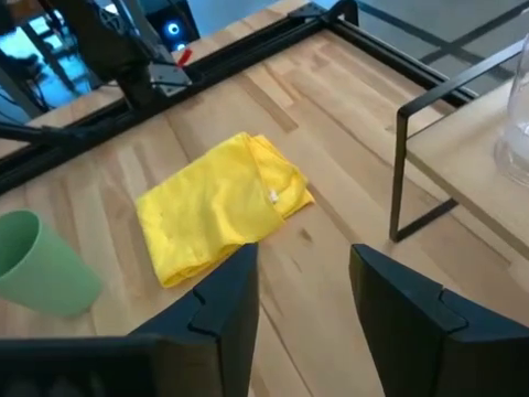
Q: Considering only the image, should the green cup be slid left or right to align with the gripper?
A: right
Q: With the yellow cloth @ [223, 203] as the reference, is the green cup to its left or right in the image?
A: left
Q: which way does the green cup move in the image to get to the yellow cloth @ [223, 203], up or down?
A: up
Q: Will the fingertips stop short of the green cup if the gripper is pushed forward 30 centimeters? Answer yes or no.
A: no
